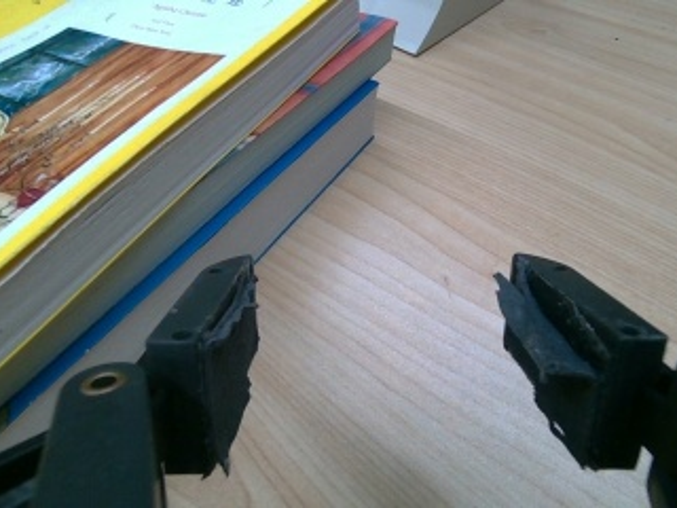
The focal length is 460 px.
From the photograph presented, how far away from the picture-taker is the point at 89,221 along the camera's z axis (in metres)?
0.110

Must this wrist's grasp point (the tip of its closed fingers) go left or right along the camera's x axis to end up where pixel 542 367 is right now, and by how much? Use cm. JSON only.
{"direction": "right", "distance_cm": 2.3}

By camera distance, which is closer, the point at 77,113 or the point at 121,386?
the point at 121,386

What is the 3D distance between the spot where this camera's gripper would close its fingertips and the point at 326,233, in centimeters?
8.2

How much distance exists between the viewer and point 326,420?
0.477 feet

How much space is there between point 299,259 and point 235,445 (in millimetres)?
73

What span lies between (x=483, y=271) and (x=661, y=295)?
0.065 meters

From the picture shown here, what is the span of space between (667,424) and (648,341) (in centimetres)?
1.2

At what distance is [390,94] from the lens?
0.249m

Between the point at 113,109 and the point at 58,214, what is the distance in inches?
1.75

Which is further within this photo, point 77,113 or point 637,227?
point 637,227

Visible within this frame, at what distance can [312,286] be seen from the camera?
176 mm

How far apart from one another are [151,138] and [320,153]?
80 mm

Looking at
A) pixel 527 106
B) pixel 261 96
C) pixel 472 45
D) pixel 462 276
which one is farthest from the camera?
pixel 472 45

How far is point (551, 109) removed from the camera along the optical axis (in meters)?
0.236

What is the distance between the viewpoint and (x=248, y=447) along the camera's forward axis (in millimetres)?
141

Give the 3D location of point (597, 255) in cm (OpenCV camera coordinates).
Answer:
(10.3, 0.0, 18.0)

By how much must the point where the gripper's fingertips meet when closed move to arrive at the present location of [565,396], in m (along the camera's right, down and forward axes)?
(0.027, 0.017, -0.038)

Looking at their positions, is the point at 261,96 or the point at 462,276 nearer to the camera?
the point at 261,96

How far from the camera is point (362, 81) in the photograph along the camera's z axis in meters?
0.193

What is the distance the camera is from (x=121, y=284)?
0.431 ft

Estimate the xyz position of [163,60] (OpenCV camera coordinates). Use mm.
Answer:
(-57, -63, 150)

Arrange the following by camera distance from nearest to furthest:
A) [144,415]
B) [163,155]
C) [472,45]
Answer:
[144,415] < [163,155] < [472,45]

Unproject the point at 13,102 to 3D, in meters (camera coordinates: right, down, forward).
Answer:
(-0.101, -0.047, 0.144)

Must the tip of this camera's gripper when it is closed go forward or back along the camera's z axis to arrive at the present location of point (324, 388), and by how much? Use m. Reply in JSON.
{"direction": "forward", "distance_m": 0.039}

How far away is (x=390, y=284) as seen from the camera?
6.89 inches

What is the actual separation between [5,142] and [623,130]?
0.836 feet
